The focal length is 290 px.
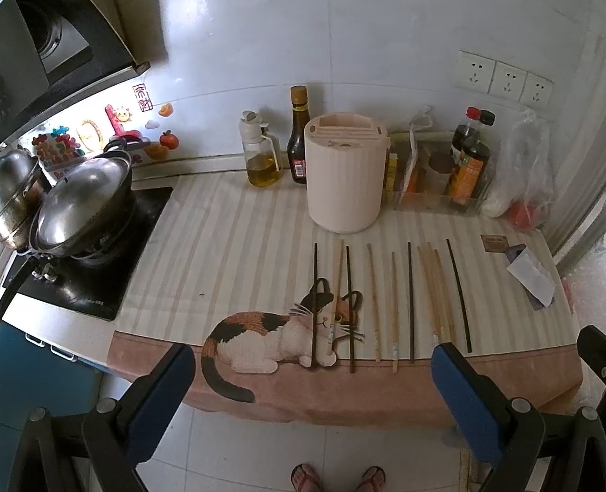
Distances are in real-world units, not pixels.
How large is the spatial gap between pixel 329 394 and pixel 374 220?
350mm

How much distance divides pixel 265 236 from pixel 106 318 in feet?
1.242

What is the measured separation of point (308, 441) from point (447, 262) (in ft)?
2.864

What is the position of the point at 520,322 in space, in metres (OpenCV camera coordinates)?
(0.411, 0.139, 0.405)

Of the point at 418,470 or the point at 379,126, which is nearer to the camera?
the point at 379,126

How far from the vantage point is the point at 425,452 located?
2.708 feet

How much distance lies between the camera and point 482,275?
0.473 metres

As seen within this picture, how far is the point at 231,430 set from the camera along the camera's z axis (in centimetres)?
95.8

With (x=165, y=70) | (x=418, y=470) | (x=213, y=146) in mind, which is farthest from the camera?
(x=418, y=470)

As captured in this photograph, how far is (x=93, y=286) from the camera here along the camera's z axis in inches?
20.18

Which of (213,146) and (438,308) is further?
(213,146)

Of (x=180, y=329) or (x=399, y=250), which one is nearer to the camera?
(x=180, y=329)

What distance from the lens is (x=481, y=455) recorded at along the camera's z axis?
0.187 feet

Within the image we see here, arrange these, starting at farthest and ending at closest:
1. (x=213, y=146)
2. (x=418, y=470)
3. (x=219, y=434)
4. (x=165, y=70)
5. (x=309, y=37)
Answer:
(x=219, y=434) > (x=418, y=470) > (x=213, y=146) > (x=165, y=70) > (x=309, y=37)

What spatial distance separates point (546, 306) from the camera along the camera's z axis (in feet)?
1.325

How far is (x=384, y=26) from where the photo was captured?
0.393 metres

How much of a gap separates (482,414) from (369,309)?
15.75 inches

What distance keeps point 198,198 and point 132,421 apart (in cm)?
65.2

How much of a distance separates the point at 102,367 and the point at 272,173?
56.3 cm

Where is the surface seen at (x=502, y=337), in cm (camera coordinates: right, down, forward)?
(35.6, 16.0, 39.5)

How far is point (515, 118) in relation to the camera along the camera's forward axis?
39.3cm

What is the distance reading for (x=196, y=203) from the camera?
0.646m

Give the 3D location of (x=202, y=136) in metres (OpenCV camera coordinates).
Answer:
(-0.252, -0.276, 0.644)
